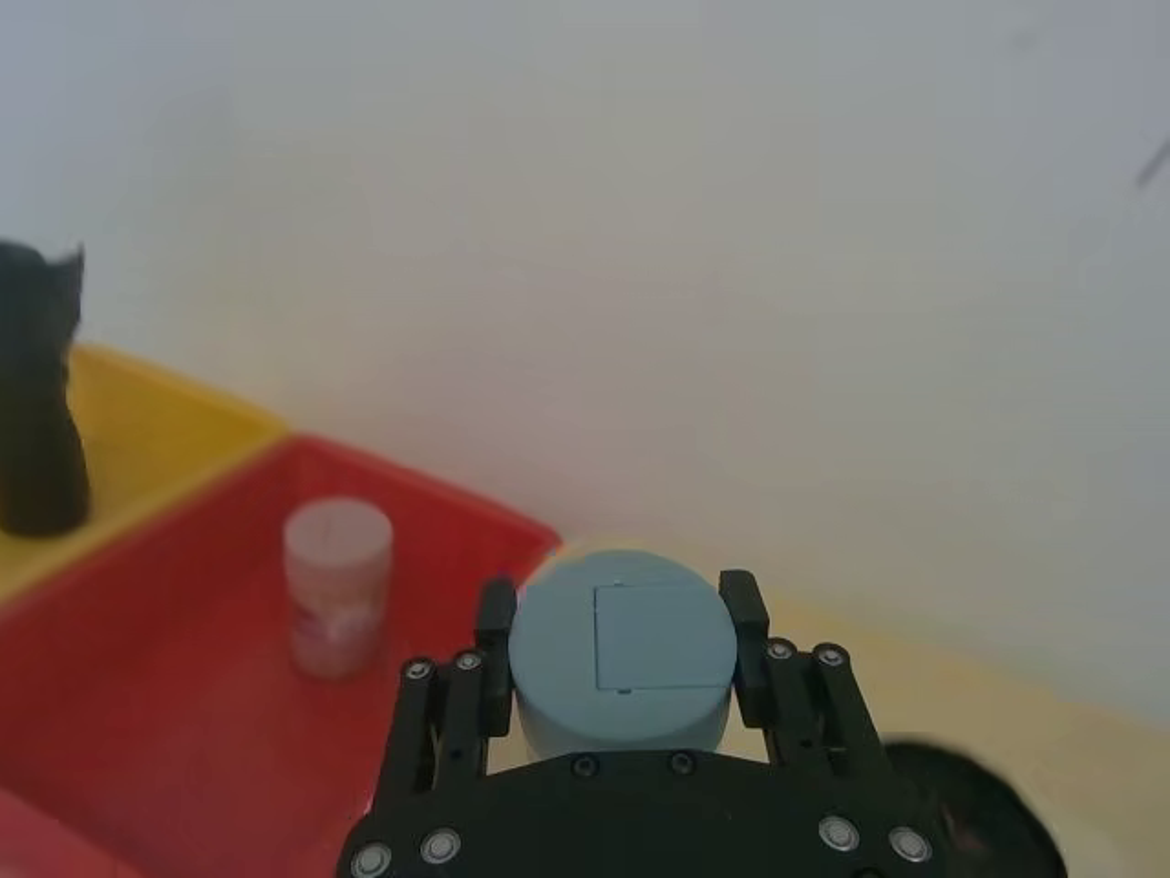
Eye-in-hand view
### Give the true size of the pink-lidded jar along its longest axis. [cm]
Lengthwise, the pink-lidded jar comes in at around 9.0 centimeters.

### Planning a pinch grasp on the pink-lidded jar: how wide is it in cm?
The pink-lidded jar measures 4.4 centimeters across.

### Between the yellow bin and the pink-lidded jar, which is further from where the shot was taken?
Seen from the camera, of the pink-lidded jar and the yellow bin the further one is the yellow bin.

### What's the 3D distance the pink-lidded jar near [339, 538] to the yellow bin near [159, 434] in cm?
Between the pink-lidded jar near [339, 538] and the yellow bin near [159, 434], the distance is 21.2 centimeters.

